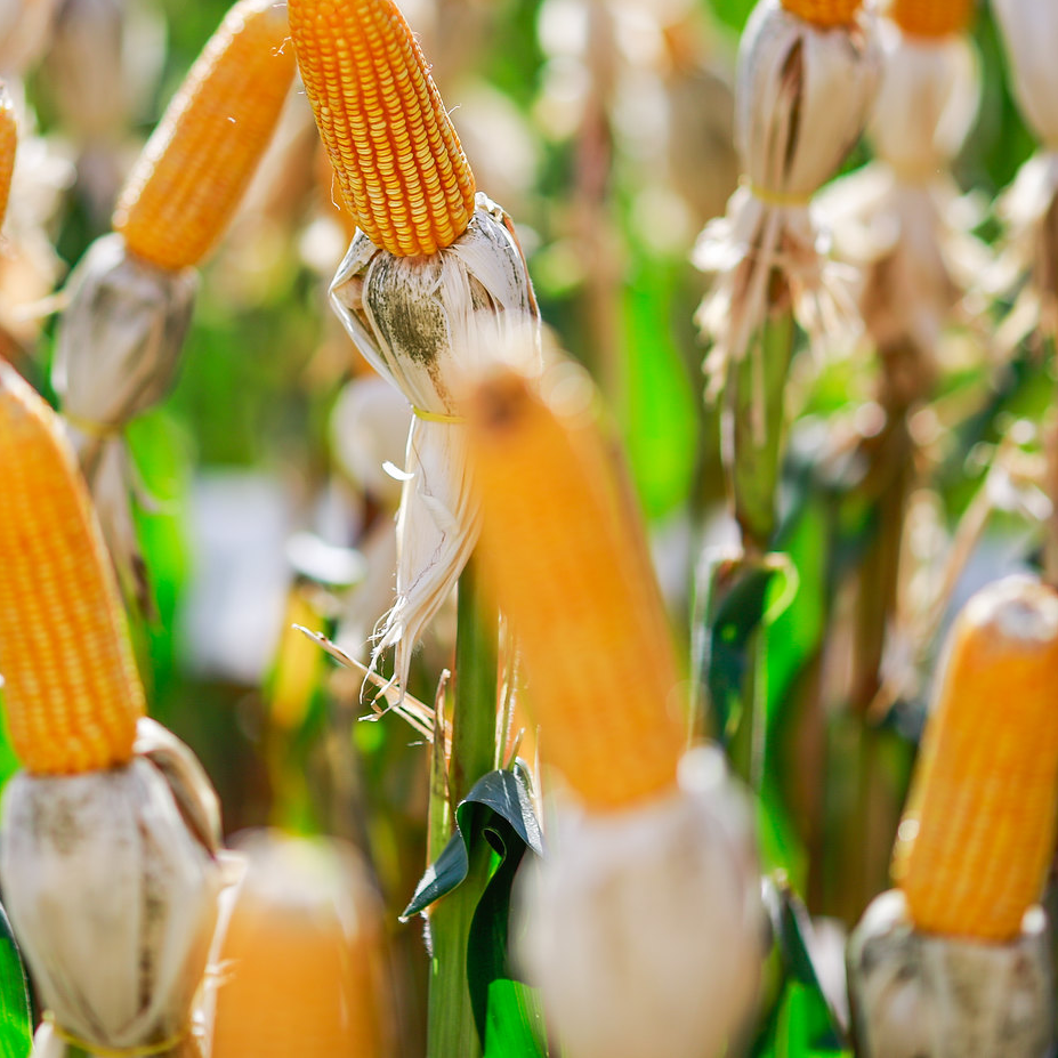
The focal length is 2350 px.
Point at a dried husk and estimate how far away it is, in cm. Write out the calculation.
Pixel: (425, 368)
Edges: (397, 685), (481, 194)
Apparent span = √((481 - 397)² + (685 - 194)²) = 498 px
Actual span ≈ 17.8 cm
Depth = focal length × actual span / apparent span = 2350 × 17.8 / 498 = 84.0 cm
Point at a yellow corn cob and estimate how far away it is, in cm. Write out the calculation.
Pixel: (574, 582)
Edges: (514, 368), (635, 801)
Apparent span = √((635 - 514)² + (801 - 368)²) = 450 px
Actual span ≈ 12.7 cm
Depth = focal length × actual span / apparent span = 2350 × 12.7 / 450 = 66.3 cm
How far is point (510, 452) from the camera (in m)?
0.65
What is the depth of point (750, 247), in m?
1.05
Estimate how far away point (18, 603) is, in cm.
72.9
